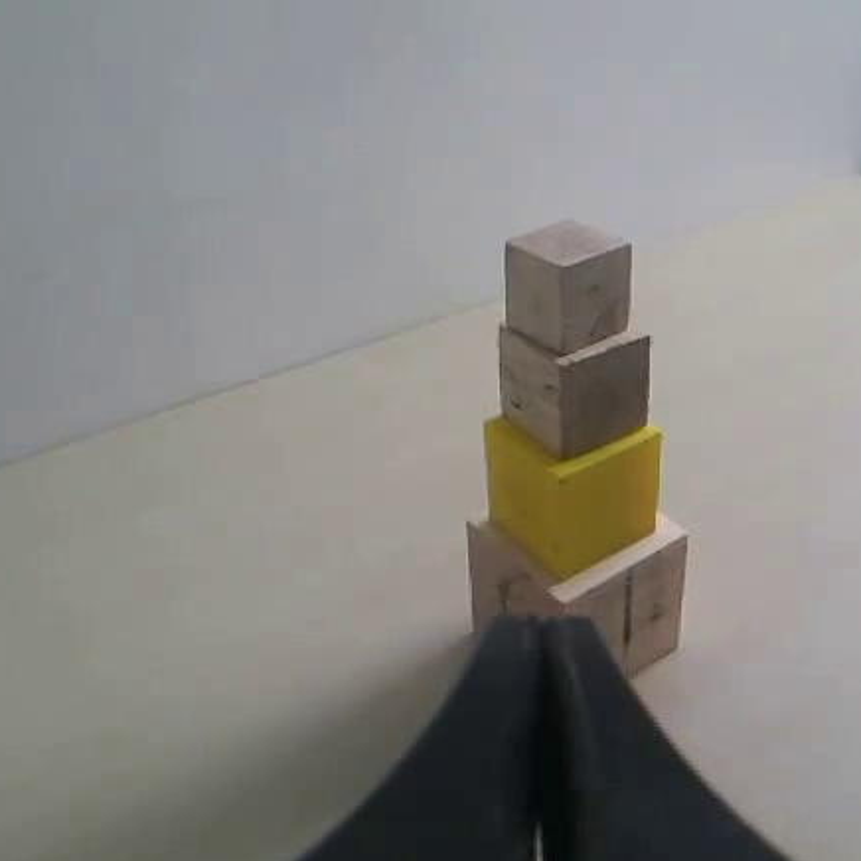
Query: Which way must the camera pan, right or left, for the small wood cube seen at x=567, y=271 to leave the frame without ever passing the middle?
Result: left
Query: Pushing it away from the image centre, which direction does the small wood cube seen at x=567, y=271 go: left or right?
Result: right
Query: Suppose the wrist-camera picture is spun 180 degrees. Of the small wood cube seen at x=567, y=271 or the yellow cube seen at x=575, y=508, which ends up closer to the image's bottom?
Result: the small wood cube
